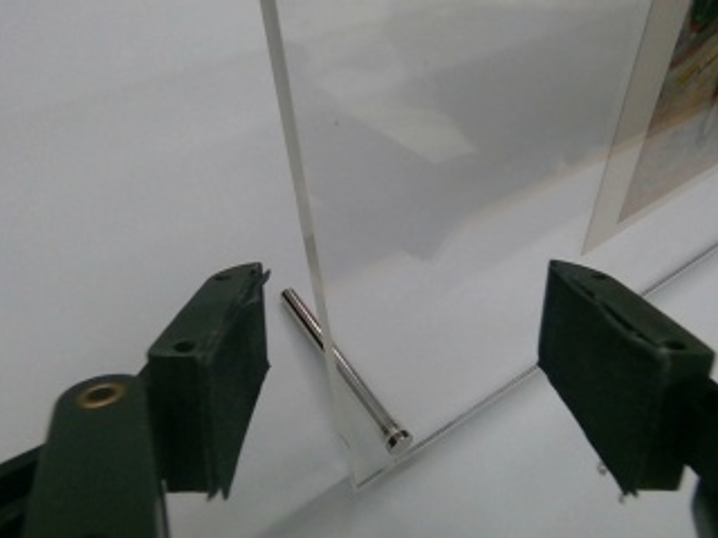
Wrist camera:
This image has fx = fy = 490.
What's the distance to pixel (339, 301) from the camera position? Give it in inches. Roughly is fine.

7 inches.

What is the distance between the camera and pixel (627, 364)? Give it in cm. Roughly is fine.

8 centimetres.

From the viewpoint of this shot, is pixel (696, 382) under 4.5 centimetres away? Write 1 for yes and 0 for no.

0

